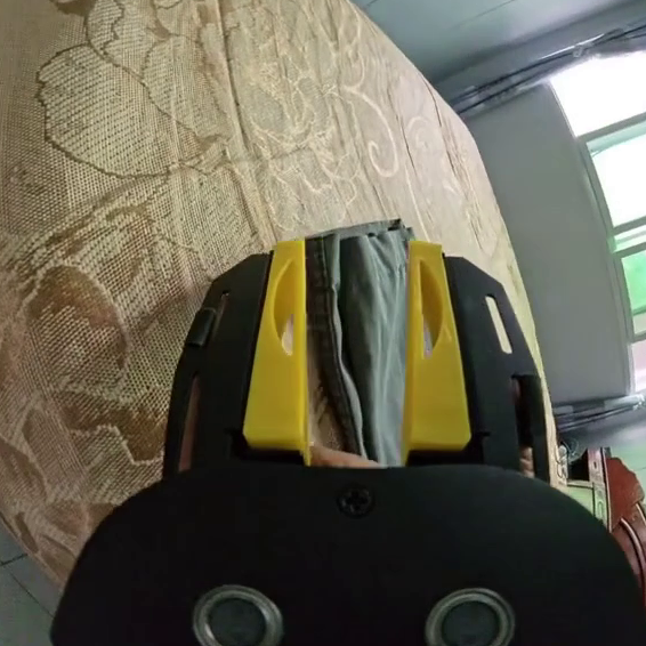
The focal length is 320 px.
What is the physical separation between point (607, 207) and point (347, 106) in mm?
2470

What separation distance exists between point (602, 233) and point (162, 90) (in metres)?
2.652

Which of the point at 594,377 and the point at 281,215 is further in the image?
the point at 594,377

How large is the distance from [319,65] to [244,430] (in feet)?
1.252

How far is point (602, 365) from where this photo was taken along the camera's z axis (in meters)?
2.001

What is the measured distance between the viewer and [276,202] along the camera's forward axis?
0.223 meters

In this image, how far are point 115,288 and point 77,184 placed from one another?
1.98 inches

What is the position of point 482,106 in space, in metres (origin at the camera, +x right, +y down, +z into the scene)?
(1.194, -1.576, 1.838)

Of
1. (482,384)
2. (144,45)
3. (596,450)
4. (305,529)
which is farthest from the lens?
(596,450)

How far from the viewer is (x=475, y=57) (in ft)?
5.339

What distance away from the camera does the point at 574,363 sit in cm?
212.4

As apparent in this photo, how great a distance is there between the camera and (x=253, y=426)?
7.2 cm

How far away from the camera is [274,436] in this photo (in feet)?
0.231

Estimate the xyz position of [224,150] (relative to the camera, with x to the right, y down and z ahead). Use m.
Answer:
(-0.068, -0.110, 0.185)

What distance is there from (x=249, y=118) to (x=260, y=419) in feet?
0.726

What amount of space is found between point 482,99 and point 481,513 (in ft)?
8.678

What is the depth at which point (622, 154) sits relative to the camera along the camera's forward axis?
4.907 feet

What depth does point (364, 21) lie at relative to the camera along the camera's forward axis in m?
0.386

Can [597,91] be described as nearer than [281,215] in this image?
No

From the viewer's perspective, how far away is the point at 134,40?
0.121 meters

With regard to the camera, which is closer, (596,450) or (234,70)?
(234,70)

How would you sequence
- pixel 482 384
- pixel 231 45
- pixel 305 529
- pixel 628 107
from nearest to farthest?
pixel 305 529 → pixel 482 384 → pixel 231 45 → pixel 628 107

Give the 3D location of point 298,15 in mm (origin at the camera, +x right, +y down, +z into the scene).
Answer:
(-37, -335, 249)
